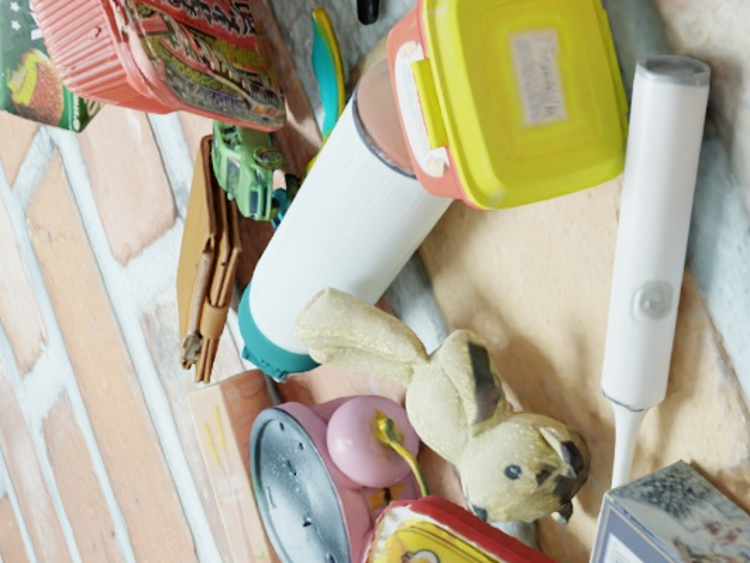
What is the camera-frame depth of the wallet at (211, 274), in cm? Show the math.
Opposite edges: (213, 138), (179, 359)
Actual span parallel to the image plane ~ 14.5 cm
Span in the image = sqrt((213 - 179)**2 + (359 - 138)**2) = 224 px
Focal length ~ 1290 px
Distance from the camera = focal length * actual span / span in the image = 1290 * 14.5 / 224 = 83.5 cm
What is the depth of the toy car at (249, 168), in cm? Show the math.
Opposite edges: (249, 128), (249, 219)
Actual span parallel to the image plane ~ 5.3 cm
Span in the image = 219 - 128 = 91 px
Distance from the camera = focal length * actual span / span in the image = 1290 * 5.3 / 91 = 75.1 cm
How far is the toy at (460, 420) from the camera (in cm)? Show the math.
Opposite edges: (322, 290), (566, 522)
Actual span parallel to the image plane ~ 15.7 cm
Span in the image = sqrt((566 - 322)**2 + (522 - 290)**2) = 337 px
Distance from the camera = focal length * actual span / span in the image = 1290 * 15.7 / 337 = 60.1 cm
